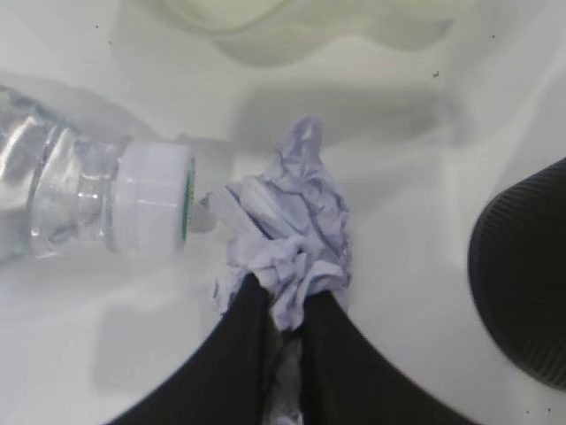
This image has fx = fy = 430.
Between the crumpled waste paper at (287, 226) and point (180, 137), the nearer to the camera turns out to be the crumpled waste paper at (287, 226).
Between point (189, 323) and point (145, 67), the nearer to the camera turns out to be point (189, 323).
Point (168, 16) sits 18.2 cm from the camera.
Relative to the camera, point (223, 67) sits at a depth of 17.7 cm.
A string stretched from the crumpled waste paper at (287, 226) to point (57, 106) would measure 10.8 cm.
From where the picture was taken, point (57, 106) is about 16.5 cm away.
The depth of point (400, 53) is 18.8 cm.
As the crow flies, point (145, 67) to point (223, 67) is 3.1 cm.
